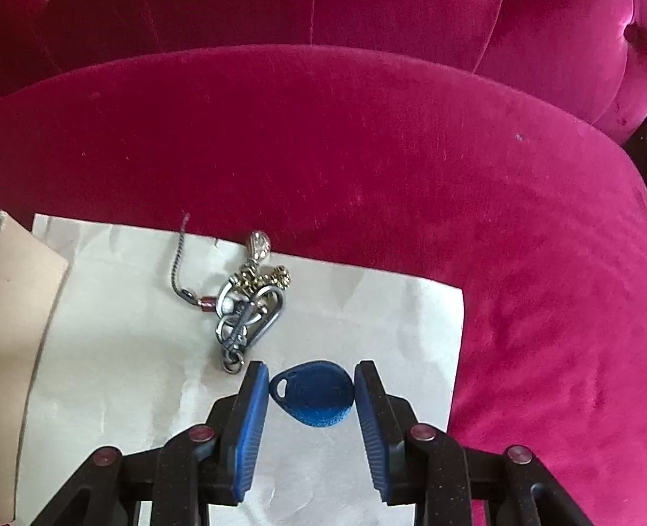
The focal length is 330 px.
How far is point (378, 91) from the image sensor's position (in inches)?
9.06

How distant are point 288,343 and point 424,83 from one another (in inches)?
9.34

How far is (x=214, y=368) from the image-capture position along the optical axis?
148mm

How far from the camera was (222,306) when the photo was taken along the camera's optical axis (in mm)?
152

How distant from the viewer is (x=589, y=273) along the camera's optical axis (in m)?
0.174

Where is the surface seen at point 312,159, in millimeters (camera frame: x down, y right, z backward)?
(-65, -7, -198)

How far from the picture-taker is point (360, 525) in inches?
4.67

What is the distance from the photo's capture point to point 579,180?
0.691 feet

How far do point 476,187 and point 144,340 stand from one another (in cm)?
22.2

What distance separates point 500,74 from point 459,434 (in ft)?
1.087

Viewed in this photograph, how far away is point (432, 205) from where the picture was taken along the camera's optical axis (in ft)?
0.618

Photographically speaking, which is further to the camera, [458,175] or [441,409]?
[458,175]

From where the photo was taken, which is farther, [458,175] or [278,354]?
[458,175]

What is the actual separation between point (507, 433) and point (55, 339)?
268 millimetres

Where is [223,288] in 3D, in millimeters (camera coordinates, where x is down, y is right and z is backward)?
(12, -48, -153)

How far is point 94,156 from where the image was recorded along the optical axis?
0.649 feet

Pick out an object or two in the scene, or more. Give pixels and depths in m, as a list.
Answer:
- paper sheet [132,343]: 0.148 m
- blue fob [316,394]: 0.110 m

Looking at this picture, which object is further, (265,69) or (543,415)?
(265,69)
